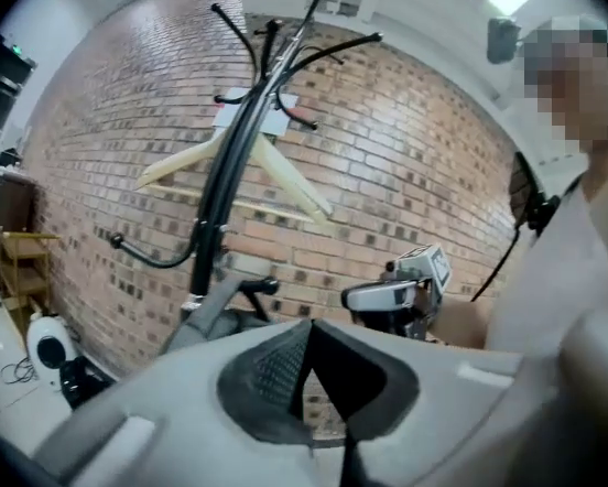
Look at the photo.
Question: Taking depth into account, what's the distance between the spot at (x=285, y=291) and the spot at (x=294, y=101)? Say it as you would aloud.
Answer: Seven hundred forty-two millimetres

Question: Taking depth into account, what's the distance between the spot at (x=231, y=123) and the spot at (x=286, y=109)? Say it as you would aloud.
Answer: One hundred twenty-four millimetres

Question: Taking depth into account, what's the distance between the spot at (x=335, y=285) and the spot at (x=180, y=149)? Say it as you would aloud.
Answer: Eight hundred five millimetres

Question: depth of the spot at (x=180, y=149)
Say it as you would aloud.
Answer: Five hundred twenty-five millimetres

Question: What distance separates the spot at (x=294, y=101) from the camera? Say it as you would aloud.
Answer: Five hundred fifty-four millimetres

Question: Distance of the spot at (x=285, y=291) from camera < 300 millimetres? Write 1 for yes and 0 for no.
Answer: 0

